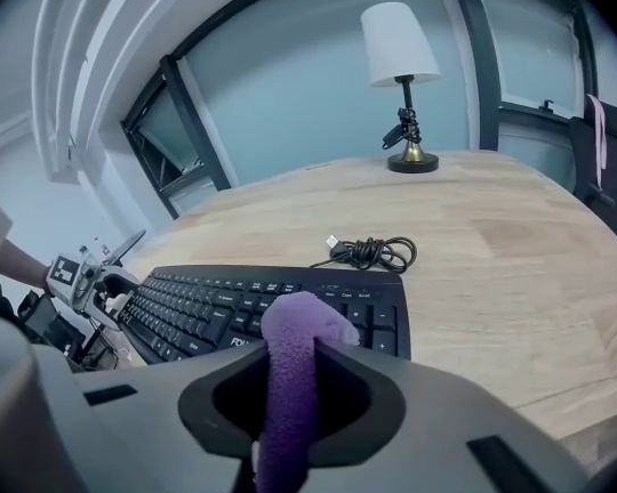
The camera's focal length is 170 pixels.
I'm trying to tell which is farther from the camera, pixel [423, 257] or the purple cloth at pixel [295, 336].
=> pixel [423, 257]
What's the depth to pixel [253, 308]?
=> ~153 mm
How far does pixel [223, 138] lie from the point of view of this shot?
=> ~1006 mm
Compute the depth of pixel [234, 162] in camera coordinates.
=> ~1111 mm
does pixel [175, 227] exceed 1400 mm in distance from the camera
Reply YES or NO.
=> NO
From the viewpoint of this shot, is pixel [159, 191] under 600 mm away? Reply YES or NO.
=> NO
